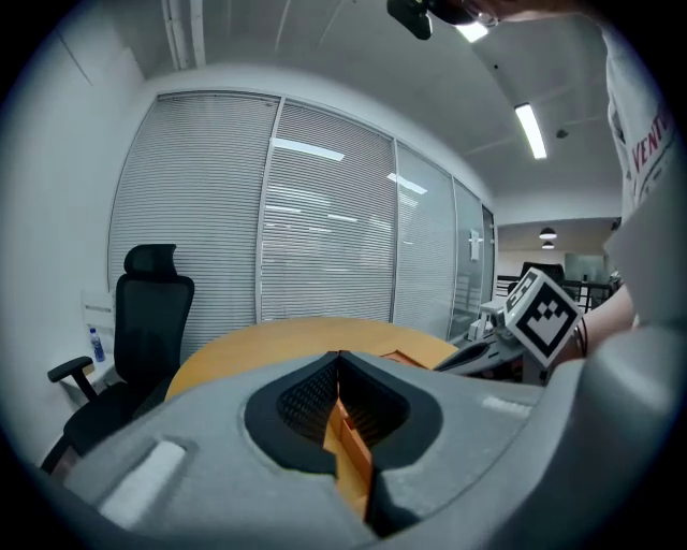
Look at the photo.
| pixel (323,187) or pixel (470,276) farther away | Pixel (470,276) |
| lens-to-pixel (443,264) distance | 1.77 m |
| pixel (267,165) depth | 0.89 m |
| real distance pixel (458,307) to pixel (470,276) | 0.57 m |
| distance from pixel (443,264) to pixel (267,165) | 2.02 m |
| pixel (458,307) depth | 2.03 m |
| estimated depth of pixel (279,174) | 0.94 m |
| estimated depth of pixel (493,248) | 2.84 m |
